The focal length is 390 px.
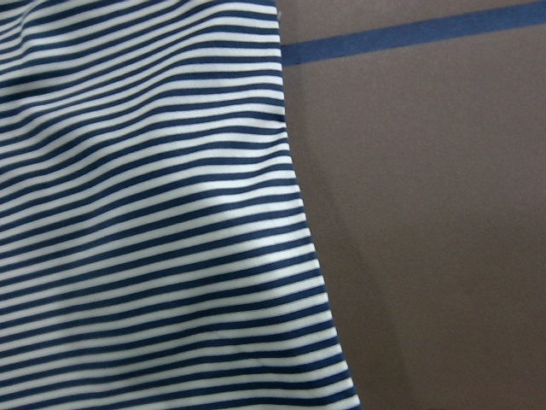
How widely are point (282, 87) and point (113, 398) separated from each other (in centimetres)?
14.8

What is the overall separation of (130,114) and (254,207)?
0.223ft

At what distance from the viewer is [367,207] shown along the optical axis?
0.549ft

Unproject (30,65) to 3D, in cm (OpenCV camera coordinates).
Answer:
(-11.1, -6.3, 17.9)

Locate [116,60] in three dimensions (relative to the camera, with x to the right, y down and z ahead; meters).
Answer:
(-0.072, -0.065, 0.180)

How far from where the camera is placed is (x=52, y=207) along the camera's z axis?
17.3 centimetres

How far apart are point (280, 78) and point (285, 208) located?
0.057m

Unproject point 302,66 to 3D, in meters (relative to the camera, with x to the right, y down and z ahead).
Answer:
(0.013, -0.061, 0.176)

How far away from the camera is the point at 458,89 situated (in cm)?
16.7

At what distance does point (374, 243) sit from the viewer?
0.166 metres

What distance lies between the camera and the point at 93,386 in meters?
0.163

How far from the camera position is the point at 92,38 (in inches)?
7.10

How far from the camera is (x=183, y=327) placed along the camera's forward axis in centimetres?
15.6

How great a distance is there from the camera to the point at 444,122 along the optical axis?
167mm

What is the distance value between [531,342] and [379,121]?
10.7 cm

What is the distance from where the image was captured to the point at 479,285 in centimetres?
16.0

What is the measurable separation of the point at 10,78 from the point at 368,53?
0.533ft

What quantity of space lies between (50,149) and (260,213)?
9.9 cm
